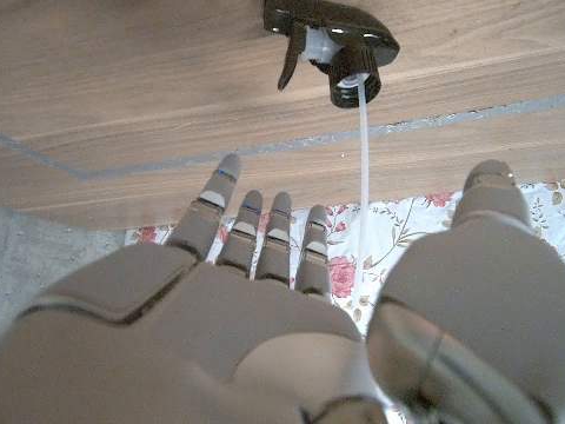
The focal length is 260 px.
Question: depth of pixel (502, 157)
Answer: 15.0 in

Question: camera-to-pixel (124, 172) minus camera-to-pixel (226, 87)?
Answer: 5.4 in

Question: How far apart are pixel (226, 87) and pixel (502, 157) in real space, point to point?
Answer: 16.2 in

Question: Estimate depth: pixel (542, 68).
Answer: 8.9 in

Question: Check: pixel (75, 176) nearer than 21 in to camera? (Y/N)
Answer: Y

Question: What depth does the camera see pixel (105, 144) at?
Answer: 12.3 in

Question: For this image, is pixel (463, 158) less than 30 in away from the camera? (Y/N)
Answer: Y

Question: What is the Euclidean distance between pixel (105, 144) and pixel (124, 172)?
Answer: 2.7 in

